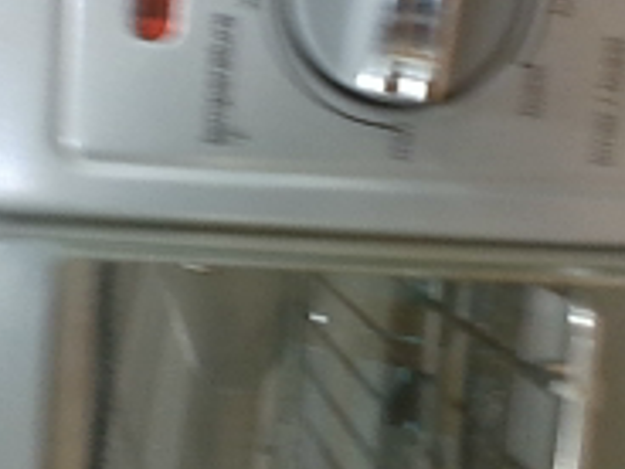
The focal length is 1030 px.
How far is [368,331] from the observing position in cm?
18.0

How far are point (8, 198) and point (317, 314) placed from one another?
5.5cm

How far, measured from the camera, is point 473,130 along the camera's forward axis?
0.162m

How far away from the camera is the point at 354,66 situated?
0.490 ft

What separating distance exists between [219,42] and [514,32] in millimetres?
45

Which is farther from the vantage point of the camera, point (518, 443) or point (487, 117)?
point (518, 443)

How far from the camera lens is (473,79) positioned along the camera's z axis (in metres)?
0.160

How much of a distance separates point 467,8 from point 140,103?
0.052 meters

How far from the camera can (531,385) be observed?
0.602ft

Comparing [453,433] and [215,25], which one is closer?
[215,25]

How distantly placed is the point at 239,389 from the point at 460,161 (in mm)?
57

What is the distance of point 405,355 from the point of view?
0.599 feet

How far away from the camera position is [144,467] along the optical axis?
7.28 inches

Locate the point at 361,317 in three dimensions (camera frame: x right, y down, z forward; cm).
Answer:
(0.8, 1.4, 17.9)

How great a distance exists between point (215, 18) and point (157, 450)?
0.253ft

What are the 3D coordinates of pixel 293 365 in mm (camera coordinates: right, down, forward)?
(-3, 23, 183)

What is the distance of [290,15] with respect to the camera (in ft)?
0.514

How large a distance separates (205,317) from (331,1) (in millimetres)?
58

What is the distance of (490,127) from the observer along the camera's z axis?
16.2 centimetres

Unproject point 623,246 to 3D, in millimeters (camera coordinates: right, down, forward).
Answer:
(50, 2, 170)
